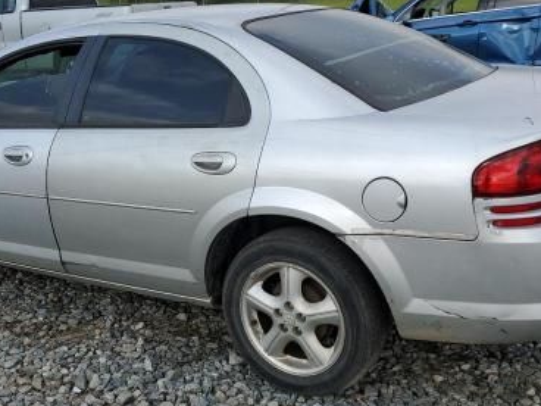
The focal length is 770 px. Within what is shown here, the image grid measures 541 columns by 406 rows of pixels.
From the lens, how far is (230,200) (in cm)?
304

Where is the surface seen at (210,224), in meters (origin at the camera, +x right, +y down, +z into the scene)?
(-0.24, 0.09, 3.11)

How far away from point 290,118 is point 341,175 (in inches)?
13.4

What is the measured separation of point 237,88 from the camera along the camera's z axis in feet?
10.3

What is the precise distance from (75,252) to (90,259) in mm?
91

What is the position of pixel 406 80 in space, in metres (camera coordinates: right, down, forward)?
(0.58, -0.52, 3.31)

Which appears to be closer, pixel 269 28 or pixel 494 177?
pixel 494 177

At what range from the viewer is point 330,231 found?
2.85 m

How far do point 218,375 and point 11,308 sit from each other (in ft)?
4.75

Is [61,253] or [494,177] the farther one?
[61,253]

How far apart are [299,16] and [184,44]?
65cm

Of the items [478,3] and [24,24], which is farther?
[24,24]

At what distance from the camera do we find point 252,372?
3407mm

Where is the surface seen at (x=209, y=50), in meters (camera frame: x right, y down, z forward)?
(-0.26, -0.65, 3.26)

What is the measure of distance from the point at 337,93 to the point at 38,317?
6.89 feet

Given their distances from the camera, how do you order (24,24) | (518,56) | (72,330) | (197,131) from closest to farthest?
(197,131)
(72,330)
(518,56)
(24,24)

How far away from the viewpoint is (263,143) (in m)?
2.98

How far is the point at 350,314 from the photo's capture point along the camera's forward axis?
2906mm

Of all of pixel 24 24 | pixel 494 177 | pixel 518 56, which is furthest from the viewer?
pixel 24 24

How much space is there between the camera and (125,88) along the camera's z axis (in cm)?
348

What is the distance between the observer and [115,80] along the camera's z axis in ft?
11.6

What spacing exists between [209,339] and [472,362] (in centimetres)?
122

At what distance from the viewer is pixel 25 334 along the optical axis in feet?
12.7
